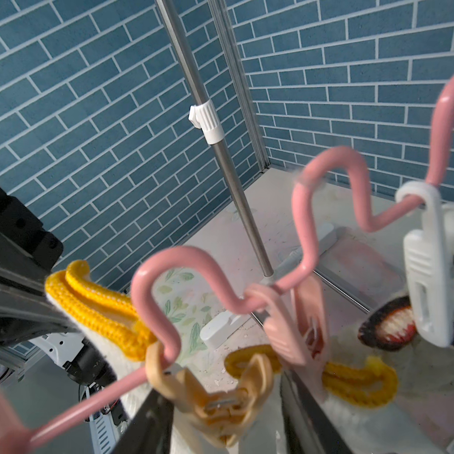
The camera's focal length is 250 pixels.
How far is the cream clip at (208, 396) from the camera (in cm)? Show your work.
True size ≈ 3.6 cm
Edges: (154, 389), (263, 404)
Size in the image = sqrt((263 - 154)^2 + (404 - 389)^2) = 110 px
Distance = focal length * true size / size in the image = 250 * 3.6 / 110 = 8.2 cm
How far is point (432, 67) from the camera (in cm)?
44.8
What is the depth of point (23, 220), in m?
0.162
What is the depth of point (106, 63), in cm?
61.9
